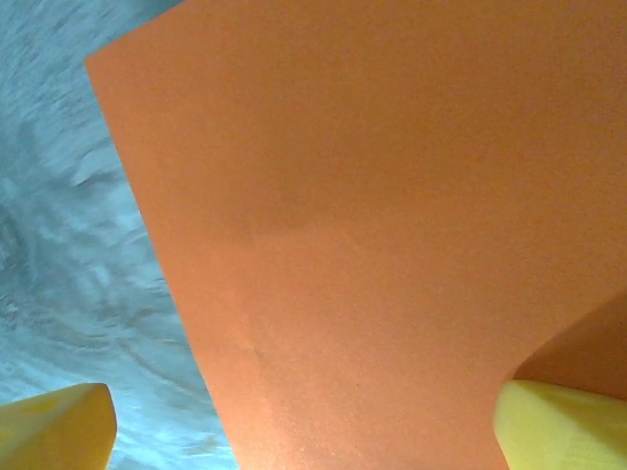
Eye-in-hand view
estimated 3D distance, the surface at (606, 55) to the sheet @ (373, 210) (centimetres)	5
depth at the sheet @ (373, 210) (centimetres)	9
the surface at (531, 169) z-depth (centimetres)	7
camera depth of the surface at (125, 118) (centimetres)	12
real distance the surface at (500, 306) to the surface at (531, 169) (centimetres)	3
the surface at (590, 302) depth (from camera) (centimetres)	8
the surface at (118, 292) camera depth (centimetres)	15
